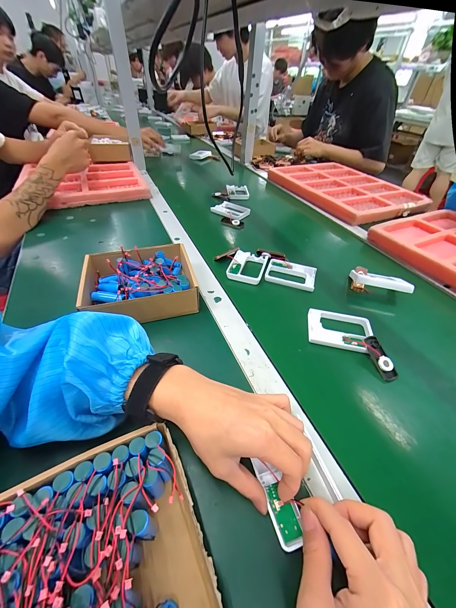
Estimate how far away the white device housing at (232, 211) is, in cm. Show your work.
Edges: (210, 207), (245, 218)
Actual size ≈ 10.2 cm
Apparent size = √((245 - 210)² + (218 - 207)²) = 37 px
Focal length ≈ 250 px
Distance = focal length × actual size / apparent size = 250 × 10.2 / 37 = 68.9 cm
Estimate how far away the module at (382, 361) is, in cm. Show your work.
Edges: (368, 336), (393, 380)
Actual size ≈ 7.2 cm
Apparent size = √((393 - 368)² + (380 - 336)²) = 51 px
Distance = focal length × actual size / apparent size = 250 × 7.2 / 51 = 35.3 cm
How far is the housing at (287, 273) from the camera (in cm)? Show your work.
Edges: (266, 269), (315, 280)
Actual size ≈ 10.0 cm
Apparent size = √((315 - 266)² + (280 - 269)²) = 50 px
Distance = focal length × actual size / apparent size = 250 × 10.0 / 50 = 50.0 cm
